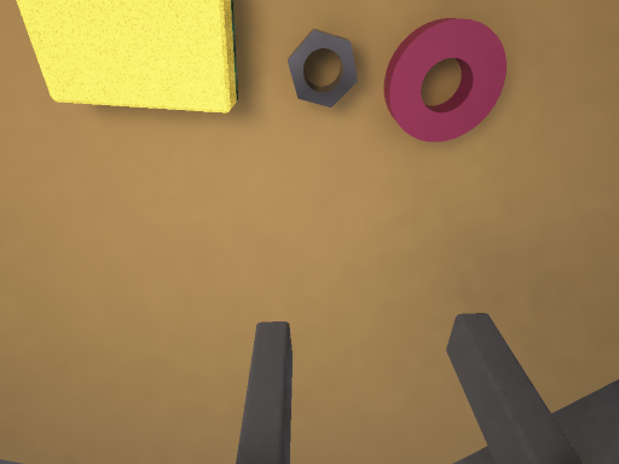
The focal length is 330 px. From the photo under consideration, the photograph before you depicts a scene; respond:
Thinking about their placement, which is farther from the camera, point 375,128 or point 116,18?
point 375,128

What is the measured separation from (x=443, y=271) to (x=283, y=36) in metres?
0.243

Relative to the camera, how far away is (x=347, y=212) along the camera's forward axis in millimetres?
278

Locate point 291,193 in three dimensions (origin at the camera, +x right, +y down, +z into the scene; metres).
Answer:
(-0.014, -0.031, 0.268)

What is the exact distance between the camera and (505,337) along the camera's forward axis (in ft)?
1.222

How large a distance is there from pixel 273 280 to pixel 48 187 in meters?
0.203

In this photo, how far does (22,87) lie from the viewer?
22.1 cm

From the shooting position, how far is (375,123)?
0.775 feet

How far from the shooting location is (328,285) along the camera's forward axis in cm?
32.6

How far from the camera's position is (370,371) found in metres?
0.408

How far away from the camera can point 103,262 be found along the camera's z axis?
30.8cm

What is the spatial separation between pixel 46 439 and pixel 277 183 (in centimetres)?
57.7

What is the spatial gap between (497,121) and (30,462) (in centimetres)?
82.7

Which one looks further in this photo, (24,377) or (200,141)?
(24,377)

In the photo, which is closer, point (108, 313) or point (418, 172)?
point (418, 172)

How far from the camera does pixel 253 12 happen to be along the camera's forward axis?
19.8cm

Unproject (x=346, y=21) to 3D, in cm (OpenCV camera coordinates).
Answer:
(2.3, -13.0, 20.1)
